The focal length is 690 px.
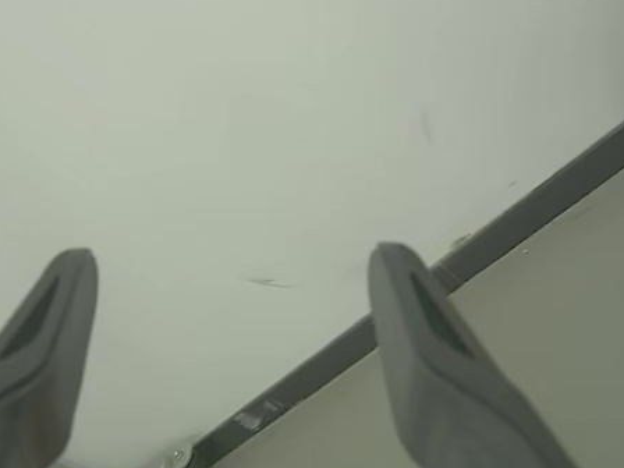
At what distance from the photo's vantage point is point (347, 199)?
0.803 metres

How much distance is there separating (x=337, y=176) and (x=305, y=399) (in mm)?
352

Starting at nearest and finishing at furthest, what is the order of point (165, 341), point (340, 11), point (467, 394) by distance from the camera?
point (467, 394) → point (340, 11) → point (165, 341)

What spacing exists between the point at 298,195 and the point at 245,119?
0.370 ft

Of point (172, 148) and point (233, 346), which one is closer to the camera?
point (172, 148)

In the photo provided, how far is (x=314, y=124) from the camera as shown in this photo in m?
0.747

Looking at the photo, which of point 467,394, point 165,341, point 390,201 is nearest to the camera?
point 467,394

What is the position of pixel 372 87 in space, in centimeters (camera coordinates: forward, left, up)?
(72.9, -6.0, 15.0)

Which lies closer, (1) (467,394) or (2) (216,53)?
(1) (467,394)

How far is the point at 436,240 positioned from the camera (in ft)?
2.762

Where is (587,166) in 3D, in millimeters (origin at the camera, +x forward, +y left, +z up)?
(803, -292, 72)

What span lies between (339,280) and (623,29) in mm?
396

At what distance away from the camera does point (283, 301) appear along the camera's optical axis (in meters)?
0.881

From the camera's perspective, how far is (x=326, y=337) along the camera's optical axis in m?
0.920

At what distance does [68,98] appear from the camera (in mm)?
701

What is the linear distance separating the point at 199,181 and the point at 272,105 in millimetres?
121

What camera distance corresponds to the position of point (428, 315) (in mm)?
100

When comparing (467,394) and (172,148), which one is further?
(172,148)

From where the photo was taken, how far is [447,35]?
706mm

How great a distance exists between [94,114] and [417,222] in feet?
1.264

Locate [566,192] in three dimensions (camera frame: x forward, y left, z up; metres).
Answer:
(0.818, -0.276, 0.045)

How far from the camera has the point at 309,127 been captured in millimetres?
748
